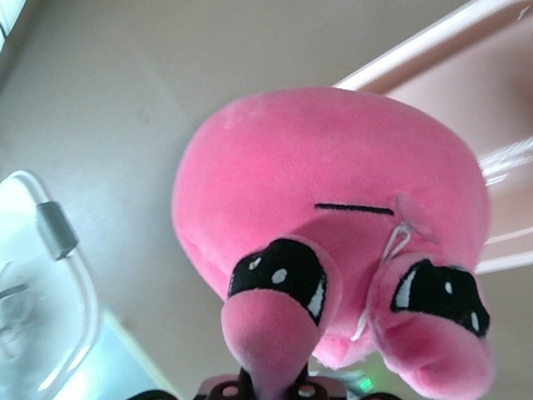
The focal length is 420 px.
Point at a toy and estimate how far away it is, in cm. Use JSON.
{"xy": [330, 208], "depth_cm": 17.3}
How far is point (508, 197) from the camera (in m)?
0.521
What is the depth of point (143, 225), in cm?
97.8
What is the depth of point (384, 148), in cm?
17.8
